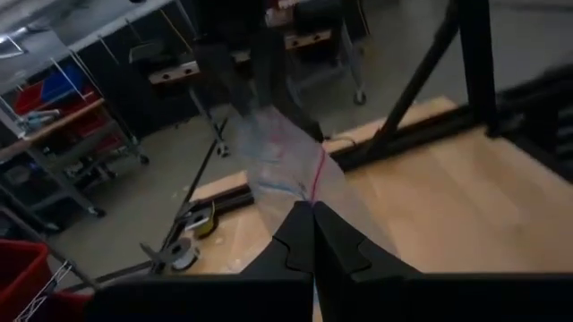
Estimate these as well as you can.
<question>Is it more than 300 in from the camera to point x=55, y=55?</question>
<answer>No.</answer>
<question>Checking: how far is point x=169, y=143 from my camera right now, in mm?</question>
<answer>4511</answer>
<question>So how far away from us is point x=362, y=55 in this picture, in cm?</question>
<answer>397.6</answer>
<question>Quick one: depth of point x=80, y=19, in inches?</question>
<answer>171.2</answer>
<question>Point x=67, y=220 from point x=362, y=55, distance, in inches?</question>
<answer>168.1</answer>
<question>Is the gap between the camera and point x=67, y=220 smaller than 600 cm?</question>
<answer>Yes.</answer>
